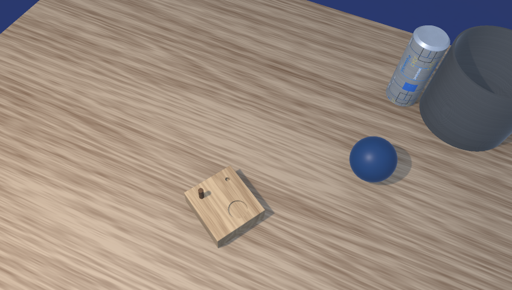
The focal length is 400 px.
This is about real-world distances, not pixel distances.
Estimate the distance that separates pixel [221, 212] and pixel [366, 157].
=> 21 centimetres
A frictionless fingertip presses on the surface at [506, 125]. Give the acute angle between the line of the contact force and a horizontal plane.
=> 1 degree
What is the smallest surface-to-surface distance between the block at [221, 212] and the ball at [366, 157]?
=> 14 centimetres
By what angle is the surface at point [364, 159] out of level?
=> 49 degrees
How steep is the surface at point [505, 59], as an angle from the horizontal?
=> 89 degrees
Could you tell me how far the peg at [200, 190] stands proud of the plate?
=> 2 centimetres
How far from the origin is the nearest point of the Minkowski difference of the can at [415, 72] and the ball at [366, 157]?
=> 11 centimetres
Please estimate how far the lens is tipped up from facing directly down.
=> 33 degrees
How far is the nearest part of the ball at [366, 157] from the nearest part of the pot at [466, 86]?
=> 11 centimetres
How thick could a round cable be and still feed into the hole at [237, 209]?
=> 3 centimetres
